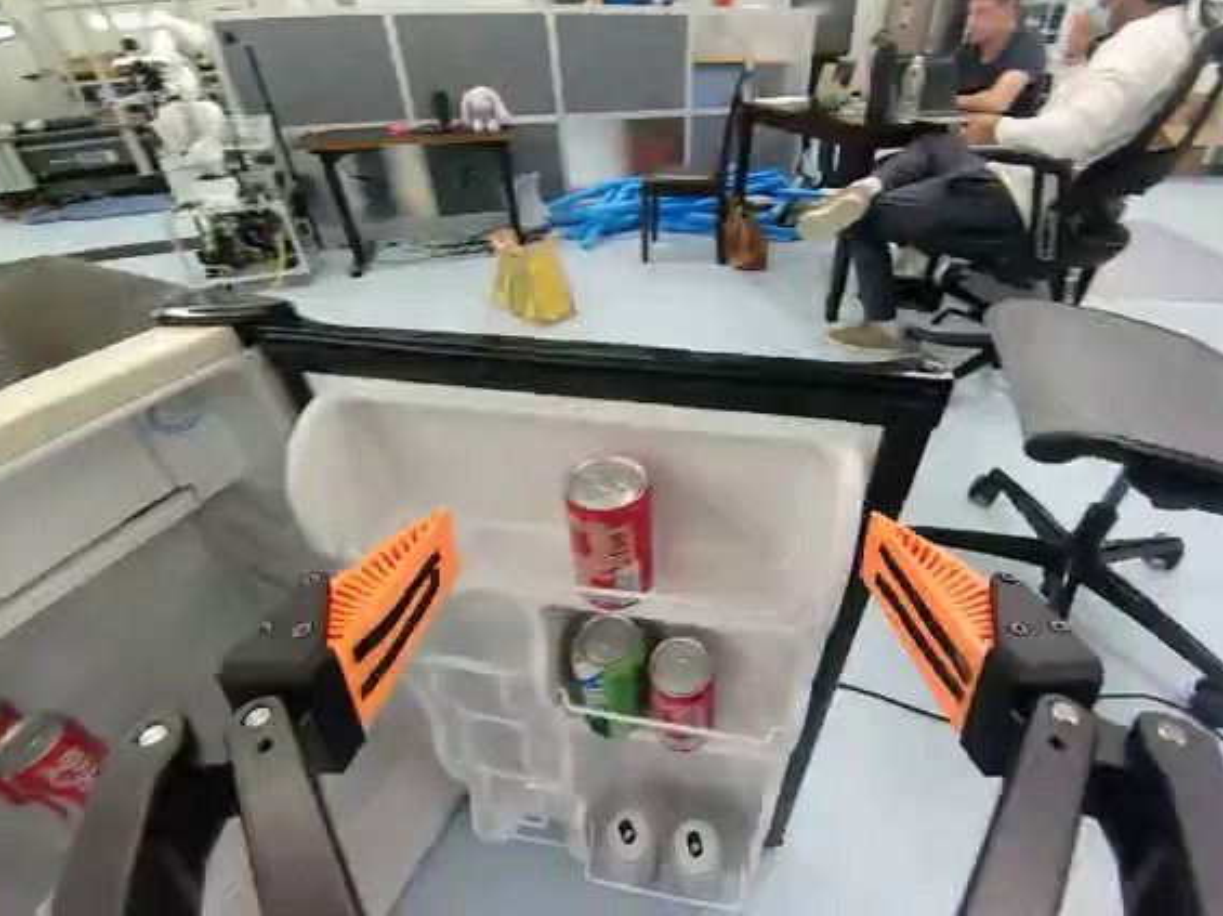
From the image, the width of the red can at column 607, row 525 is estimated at 5.6 centimetres.
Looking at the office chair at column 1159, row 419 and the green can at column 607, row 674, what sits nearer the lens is the green can.
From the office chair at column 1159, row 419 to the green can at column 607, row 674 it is 81.7 centimetres.
